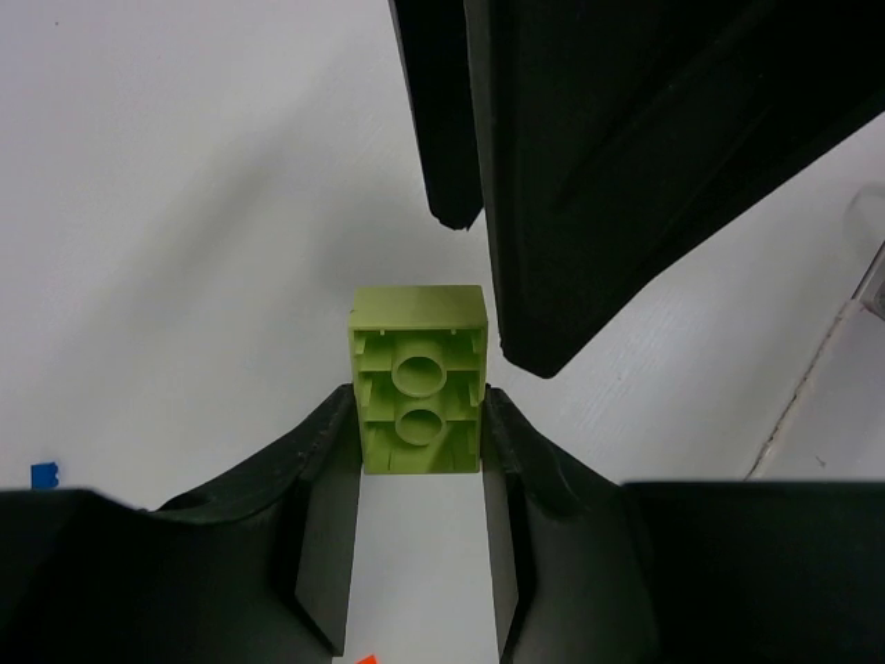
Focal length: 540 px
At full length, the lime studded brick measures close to 5 cm.
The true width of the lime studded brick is 3 cm.
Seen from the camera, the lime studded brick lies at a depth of 13 cm.
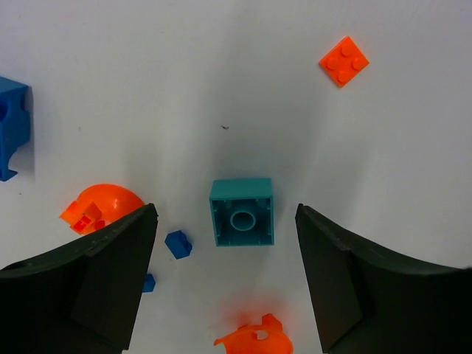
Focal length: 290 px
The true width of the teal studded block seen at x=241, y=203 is 3 cm.
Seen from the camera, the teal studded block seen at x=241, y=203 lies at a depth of 15 cm.
